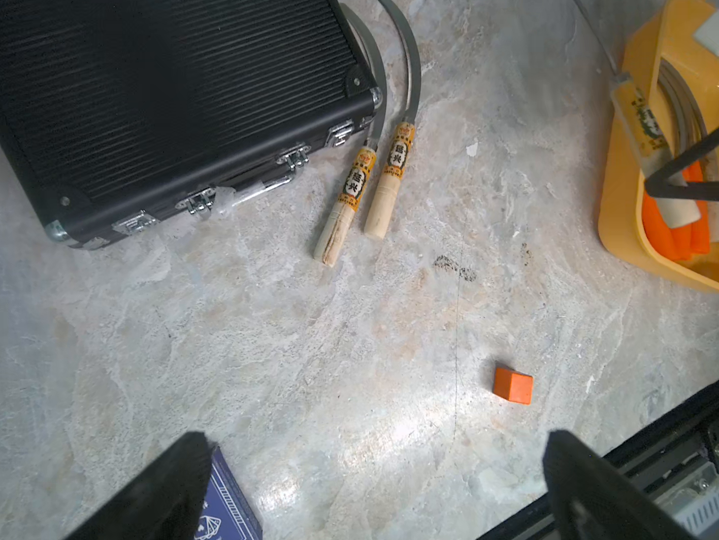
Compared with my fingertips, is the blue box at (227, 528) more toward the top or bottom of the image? Bottom.
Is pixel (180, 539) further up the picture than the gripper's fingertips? No.
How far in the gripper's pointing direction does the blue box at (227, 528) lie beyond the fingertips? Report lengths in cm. 10.3 centimeters.
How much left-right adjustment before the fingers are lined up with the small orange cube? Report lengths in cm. 15.2 centimeters to the right.
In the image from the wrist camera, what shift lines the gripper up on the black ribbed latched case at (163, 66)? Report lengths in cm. 17.6 centimeters to the left, 8.7 centimeters up.
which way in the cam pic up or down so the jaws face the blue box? Down.
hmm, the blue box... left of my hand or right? Left.
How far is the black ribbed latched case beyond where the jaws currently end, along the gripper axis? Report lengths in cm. 25.5 centimeters.
